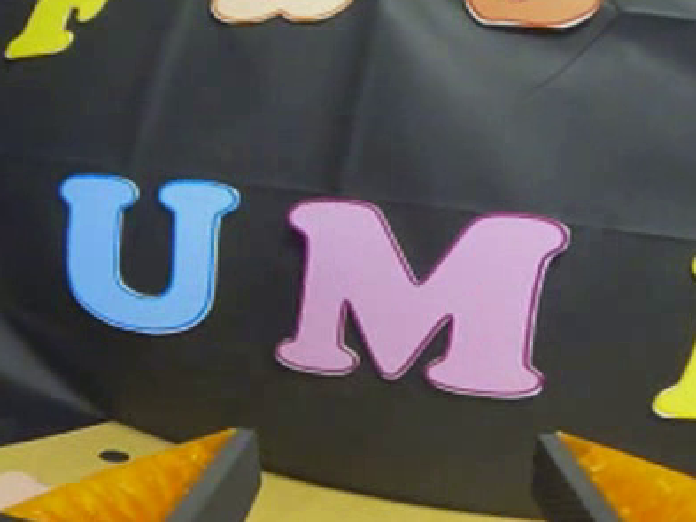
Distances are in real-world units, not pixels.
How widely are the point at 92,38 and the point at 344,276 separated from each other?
2.186 ft

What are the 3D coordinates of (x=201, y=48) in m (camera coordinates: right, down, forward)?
(-0.257, -0.404, 0.870)

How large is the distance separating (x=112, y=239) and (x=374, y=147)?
483 mm

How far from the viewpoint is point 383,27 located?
29.42 inches

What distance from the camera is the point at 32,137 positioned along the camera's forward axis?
86.1cm

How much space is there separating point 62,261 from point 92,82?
361 millimetres

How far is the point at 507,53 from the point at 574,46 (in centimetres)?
9.6

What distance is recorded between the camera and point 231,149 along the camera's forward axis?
2.829 ft

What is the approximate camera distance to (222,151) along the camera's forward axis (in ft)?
2.84

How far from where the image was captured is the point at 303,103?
815 mm

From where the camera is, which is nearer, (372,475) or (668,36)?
(668,36)

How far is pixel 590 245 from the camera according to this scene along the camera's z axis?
69.0 centimetres

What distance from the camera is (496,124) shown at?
714 mm

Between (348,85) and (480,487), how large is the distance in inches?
28.24

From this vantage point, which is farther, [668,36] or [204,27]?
[204,27]

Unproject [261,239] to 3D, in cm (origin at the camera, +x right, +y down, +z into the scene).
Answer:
(-13.4, -3.6, 85.4)

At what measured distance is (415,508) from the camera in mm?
854

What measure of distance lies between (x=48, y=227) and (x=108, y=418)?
0.42 m

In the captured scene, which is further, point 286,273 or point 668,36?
point 286,273

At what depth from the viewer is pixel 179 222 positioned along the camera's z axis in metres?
0.90

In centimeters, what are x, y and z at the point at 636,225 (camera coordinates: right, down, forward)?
(37.8, -4.9, 66.6)
